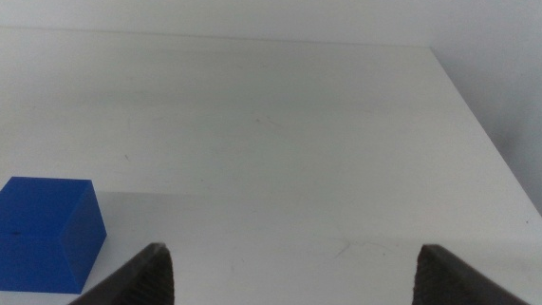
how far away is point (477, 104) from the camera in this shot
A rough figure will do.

roughly 667 millimetres

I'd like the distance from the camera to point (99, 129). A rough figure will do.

roughly 418 millimetres

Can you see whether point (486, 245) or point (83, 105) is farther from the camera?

point (83, 105)

